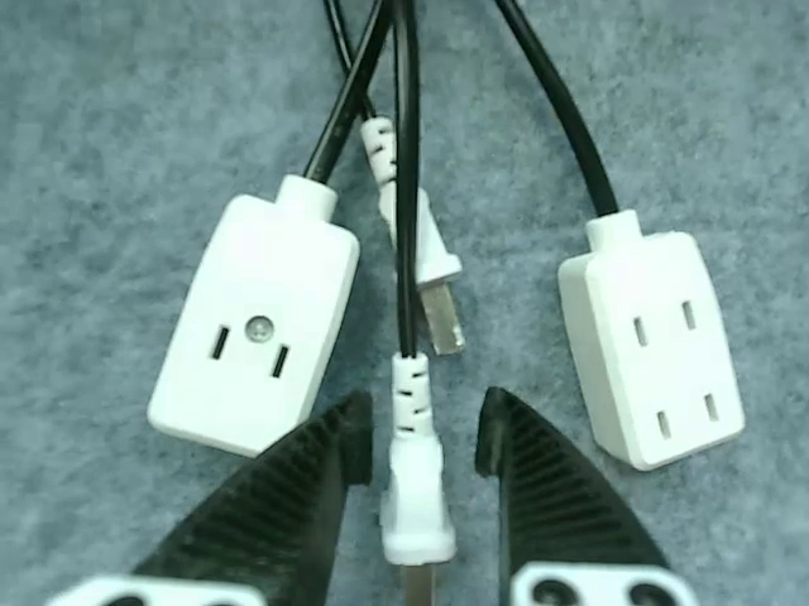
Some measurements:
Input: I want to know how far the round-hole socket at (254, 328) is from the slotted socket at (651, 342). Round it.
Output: It's about 9 cm.
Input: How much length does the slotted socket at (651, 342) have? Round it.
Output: It comes to about 6 cm.
